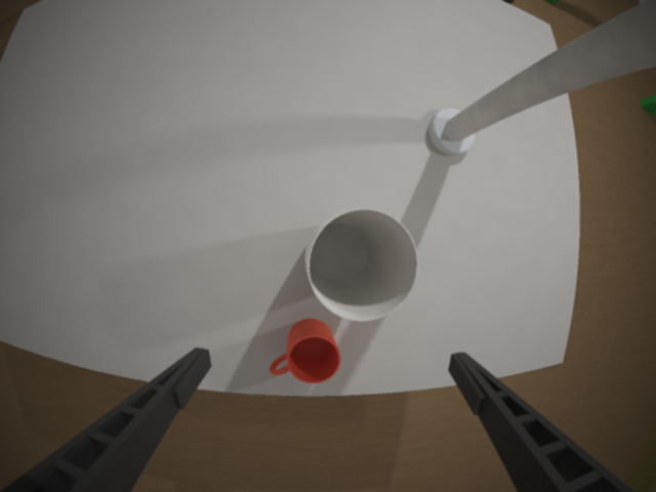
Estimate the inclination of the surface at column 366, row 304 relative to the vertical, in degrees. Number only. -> 1
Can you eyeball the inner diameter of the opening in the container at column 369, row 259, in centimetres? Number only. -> 11.3
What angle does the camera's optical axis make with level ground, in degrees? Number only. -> 83
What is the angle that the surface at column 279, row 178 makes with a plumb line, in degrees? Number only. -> 90
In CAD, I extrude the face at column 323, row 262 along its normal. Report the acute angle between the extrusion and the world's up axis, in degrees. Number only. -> 0
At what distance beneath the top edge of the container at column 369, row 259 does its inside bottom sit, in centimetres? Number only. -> 18.9
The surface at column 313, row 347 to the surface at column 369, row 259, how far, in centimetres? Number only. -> 17.6
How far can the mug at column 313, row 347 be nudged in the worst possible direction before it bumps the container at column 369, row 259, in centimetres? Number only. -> 5.8
